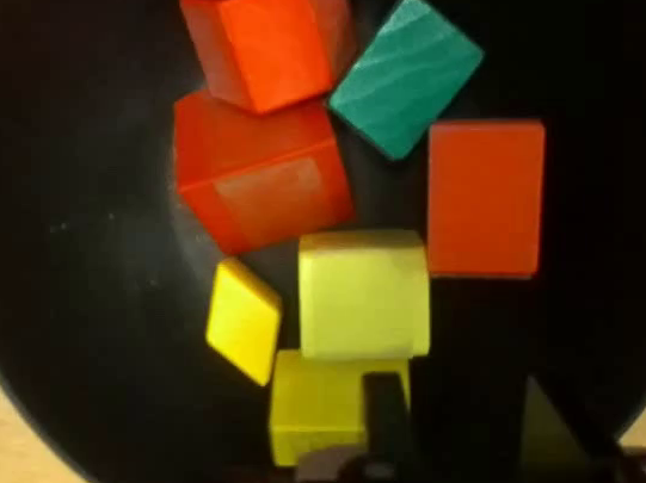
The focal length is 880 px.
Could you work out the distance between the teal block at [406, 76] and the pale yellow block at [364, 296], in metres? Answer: Estimated: 0.055 metres.
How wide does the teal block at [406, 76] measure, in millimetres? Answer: Roughly 33 millimetres.
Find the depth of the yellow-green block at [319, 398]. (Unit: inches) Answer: Its depth is about 8.3 inches.
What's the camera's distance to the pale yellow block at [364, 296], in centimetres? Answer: The camera is 20.9 centimetres from the pale yellow block at [364, 296].
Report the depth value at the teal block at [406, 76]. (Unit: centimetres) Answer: It's about 21.2 centimetres away.
